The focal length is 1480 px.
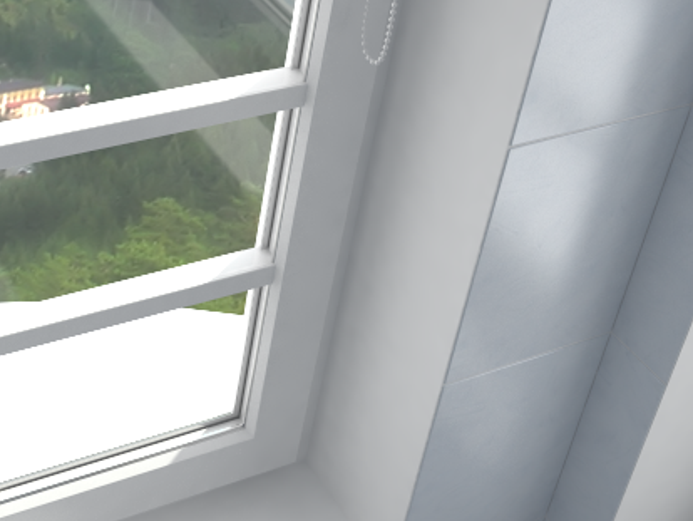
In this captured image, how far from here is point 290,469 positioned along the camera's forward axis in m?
2.05

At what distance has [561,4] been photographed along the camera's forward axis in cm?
143

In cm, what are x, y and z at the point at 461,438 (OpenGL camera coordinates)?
(13, -21, -182)

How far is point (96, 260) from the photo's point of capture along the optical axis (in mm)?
1601

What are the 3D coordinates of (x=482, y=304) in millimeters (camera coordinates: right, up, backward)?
(149, -47, -1675)

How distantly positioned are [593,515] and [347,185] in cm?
57

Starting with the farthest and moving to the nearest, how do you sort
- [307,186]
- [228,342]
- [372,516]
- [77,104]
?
[372,516]
[228,342]
[307,186]
[77,104]

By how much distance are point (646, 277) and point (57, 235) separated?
0.69m

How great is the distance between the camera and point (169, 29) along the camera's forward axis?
1457 mm

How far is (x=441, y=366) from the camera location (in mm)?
1724

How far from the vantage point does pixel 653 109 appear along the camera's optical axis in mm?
1622

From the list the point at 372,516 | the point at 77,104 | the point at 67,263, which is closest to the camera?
the point at 77,104

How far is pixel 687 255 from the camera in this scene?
5.64 feet

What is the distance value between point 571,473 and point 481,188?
1.84ft

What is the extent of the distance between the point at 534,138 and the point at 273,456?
0.65m

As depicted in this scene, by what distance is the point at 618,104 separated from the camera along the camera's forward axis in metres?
1.58

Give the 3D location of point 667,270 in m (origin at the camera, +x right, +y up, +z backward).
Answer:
(0.36, -0.01, -1.75)

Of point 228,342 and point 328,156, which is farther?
point 228,342

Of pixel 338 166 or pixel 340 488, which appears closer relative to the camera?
pixel 338 166

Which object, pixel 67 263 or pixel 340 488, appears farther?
pixel 340 488

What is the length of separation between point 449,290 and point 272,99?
0.29m

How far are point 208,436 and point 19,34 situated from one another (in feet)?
2.33

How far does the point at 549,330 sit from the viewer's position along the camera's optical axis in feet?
5.85
